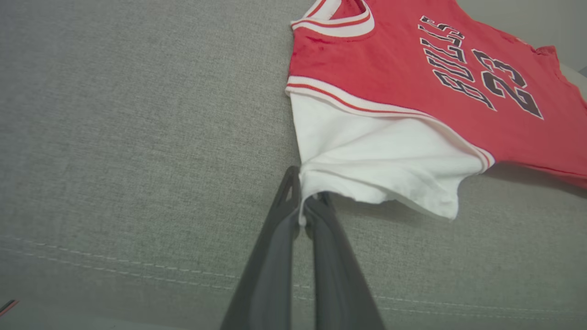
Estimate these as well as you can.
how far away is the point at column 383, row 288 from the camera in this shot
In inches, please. I'd say 5.7 inches.
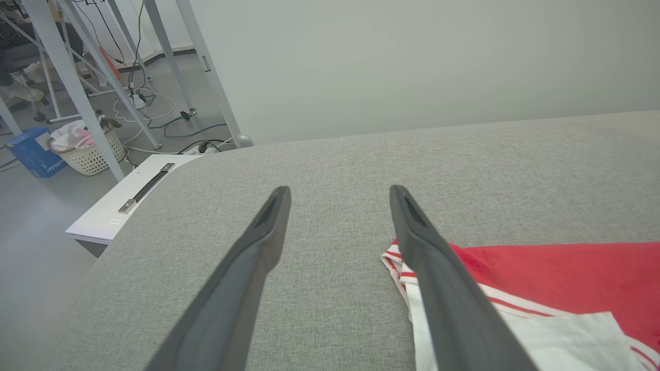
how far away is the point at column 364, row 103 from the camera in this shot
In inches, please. I'd say 24.0 inches.
